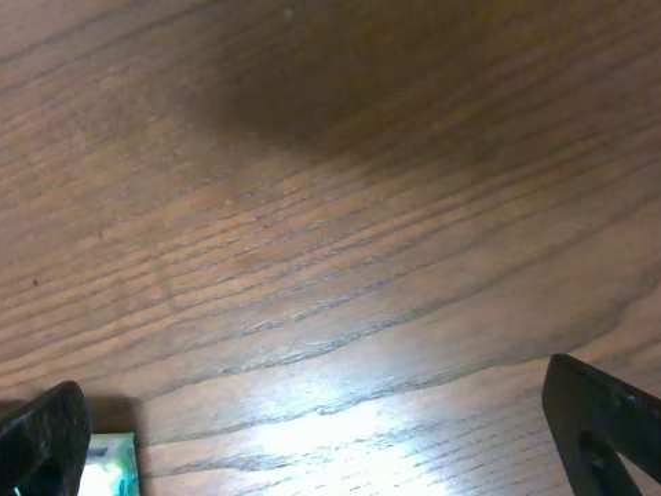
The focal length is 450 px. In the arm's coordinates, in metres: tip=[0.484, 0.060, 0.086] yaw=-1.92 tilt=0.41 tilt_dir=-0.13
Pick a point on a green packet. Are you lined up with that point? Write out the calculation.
Green packet: pixel (110, 462)
Where the gripper would land: (323, 322)
Gap right in the picture ≈ -0.084 m
Gap up in the picture ≈ -0.055 m
Picture right, in the arm's axes = (cos(yaw), sin(yaw)) = (cos(-1.92), sin(-1.92)) = (-0.342, -0.940)
Picture up, in the arm's axes = (-sin(yaw), cos(yaw)) = (0.940, -0.342)
Move = gap right · picture right + gap up · picture up = -0.084 · (-0.342, -0.940) + (-0.055) · (0.940, -0.342) = (-0.023, 0.098) m
Target = tip + move = (0.484, 0.060) + (-0.023, 0.098) = (0.461, 0.158) m
Length of the move = √((-0.023)² + 0.098²) = 0.101 m
Lined up (within 0.02 m)? 0.101 ≥ 0.02, so no
